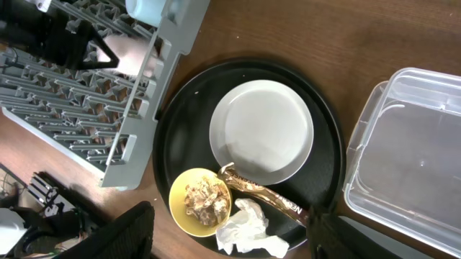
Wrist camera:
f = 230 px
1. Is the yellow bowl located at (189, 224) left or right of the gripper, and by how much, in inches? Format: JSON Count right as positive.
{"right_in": -2.8}
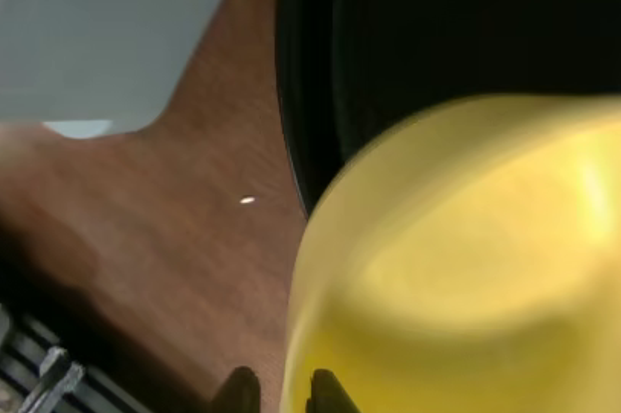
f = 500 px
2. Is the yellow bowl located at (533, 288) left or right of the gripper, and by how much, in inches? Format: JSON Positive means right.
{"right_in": 2.7}
